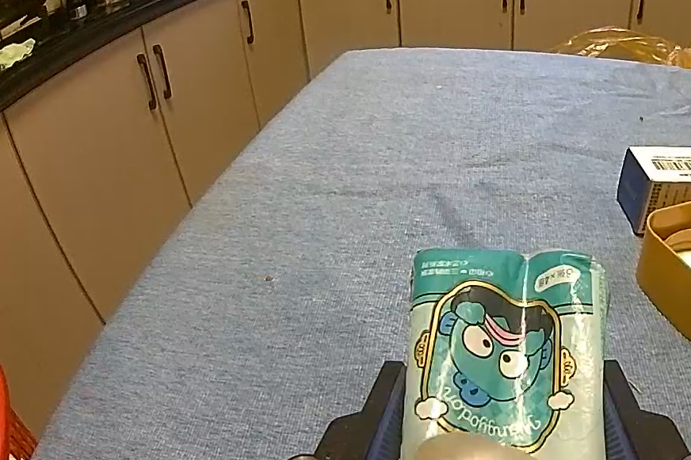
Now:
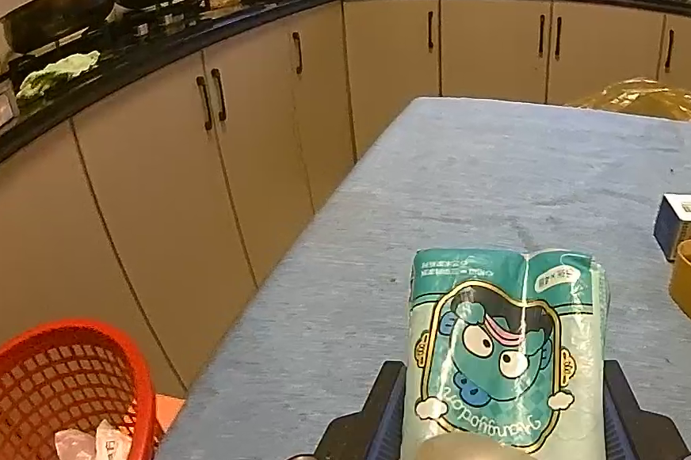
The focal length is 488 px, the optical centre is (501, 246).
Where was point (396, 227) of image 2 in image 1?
[288, 206]
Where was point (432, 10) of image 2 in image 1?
out of view
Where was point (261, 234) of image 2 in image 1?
hidden
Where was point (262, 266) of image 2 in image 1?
hidden
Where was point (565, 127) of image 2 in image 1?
[513, 75]
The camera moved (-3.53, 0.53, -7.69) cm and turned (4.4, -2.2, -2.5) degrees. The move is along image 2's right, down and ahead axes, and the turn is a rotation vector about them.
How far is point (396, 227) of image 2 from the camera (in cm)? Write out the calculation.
Same point in image 1: (288, 206)
Lens distortion: too large to triangulate
Depth ≈ 33.8 cm
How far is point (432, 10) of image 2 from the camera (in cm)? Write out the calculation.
Same point in image 1: out of view, so can't triangulate
Depth ≈ 147.1 cm
